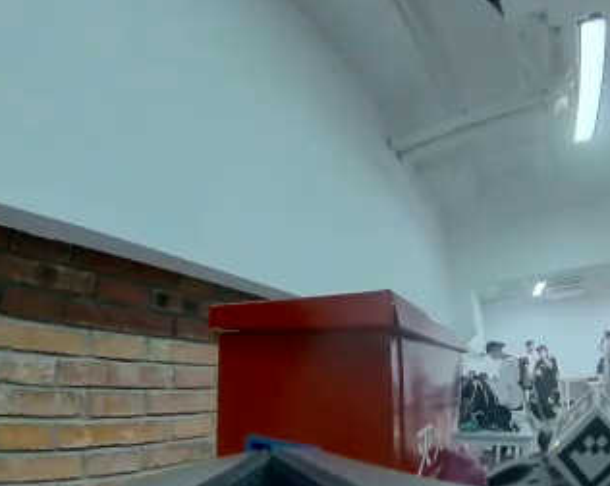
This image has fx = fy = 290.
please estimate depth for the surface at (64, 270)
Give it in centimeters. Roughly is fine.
44 centimetres
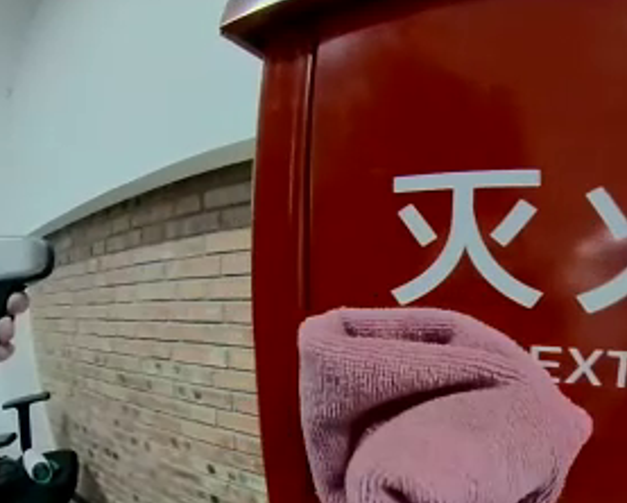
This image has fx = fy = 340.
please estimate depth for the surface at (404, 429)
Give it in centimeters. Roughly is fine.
7 centimetres
